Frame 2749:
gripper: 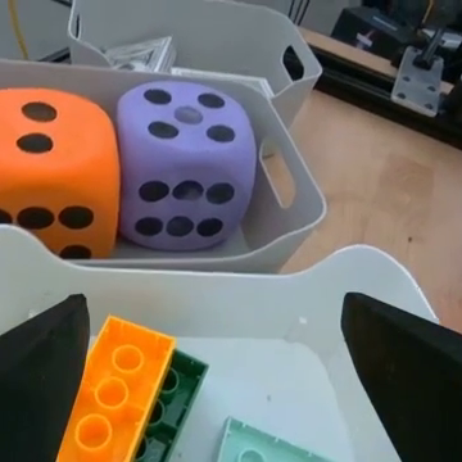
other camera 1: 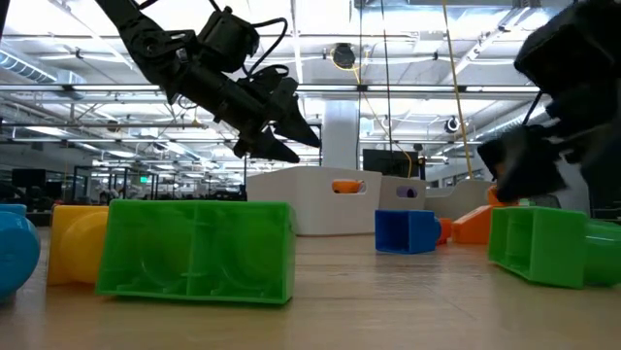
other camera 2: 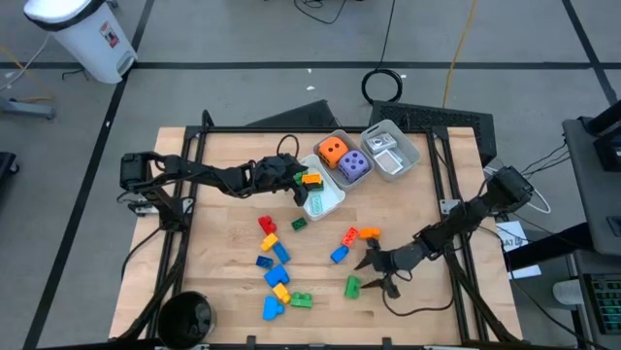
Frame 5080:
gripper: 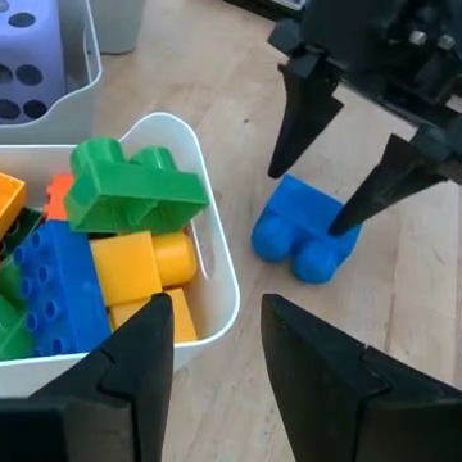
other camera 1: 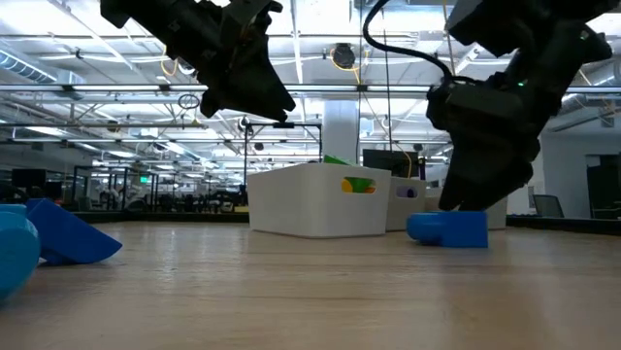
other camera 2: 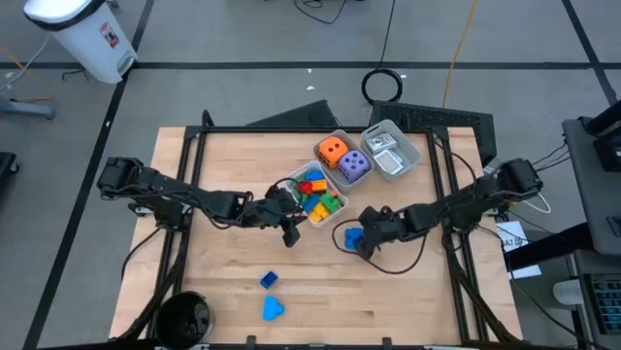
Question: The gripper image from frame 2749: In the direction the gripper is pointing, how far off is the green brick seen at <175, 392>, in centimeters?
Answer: 5.5 centimeters.

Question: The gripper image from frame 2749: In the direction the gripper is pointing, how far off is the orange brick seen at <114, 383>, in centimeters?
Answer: 3.4 centimeters.

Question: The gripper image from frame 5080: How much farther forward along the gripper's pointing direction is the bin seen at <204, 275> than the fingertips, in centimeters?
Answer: 9.0 centimeters.

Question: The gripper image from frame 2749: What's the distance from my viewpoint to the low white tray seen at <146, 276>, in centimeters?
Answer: 19.2 centimeters.

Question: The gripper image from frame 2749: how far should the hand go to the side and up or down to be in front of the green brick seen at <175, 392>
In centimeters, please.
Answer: 1.0 centimeters to the left, 7.5 centimeters down.

